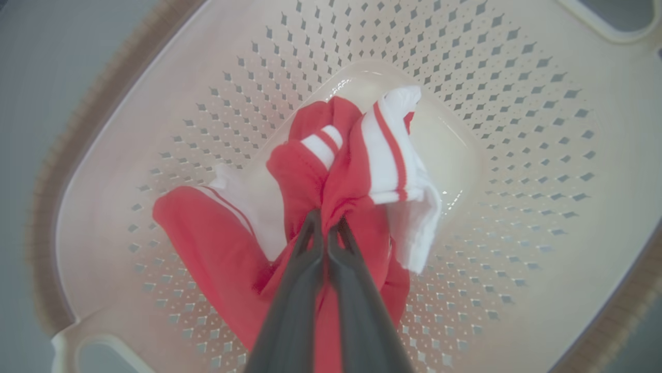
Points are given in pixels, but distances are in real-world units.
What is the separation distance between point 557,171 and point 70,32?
0.493 m

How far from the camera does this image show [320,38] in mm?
190

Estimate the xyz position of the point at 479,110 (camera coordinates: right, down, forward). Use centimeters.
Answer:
(11.1, -5.2, 19.0)

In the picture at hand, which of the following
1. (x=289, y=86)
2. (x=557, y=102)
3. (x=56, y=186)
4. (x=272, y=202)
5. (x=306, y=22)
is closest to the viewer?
(x=56, y=186)

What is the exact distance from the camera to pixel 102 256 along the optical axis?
0.478 feet

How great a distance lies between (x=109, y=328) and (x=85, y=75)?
29.0cm

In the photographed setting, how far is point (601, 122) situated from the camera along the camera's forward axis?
126mm

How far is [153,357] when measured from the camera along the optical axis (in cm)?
14.0

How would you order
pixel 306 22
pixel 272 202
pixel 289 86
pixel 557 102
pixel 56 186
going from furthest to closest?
pixel 272 202 > pixel 289 86 > pixel 306 22 > pixel 557 102 > pixel 56 186

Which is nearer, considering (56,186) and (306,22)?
(56,186)

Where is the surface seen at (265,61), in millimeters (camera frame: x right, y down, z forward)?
(-44, -80, 173)

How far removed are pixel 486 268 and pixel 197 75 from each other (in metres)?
0.215

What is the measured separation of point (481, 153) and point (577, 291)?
0.404 ft

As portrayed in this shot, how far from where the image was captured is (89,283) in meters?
0.136

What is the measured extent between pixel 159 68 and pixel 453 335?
0.223 metres

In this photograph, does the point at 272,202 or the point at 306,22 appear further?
the point at 272,202

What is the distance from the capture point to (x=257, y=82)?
18.4cm

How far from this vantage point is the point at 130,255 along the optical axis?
16.3 centimetres

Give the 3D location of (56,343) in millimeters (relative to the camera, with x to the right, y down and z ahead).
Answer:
(-131, 78, 113)

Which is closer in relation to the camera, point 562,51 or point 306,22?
point 562,51

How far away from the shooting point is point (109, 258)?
15.0 centimetres

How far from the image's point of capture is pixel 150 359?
13.9 cm

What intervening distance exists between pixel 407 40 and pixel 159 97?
0.166m
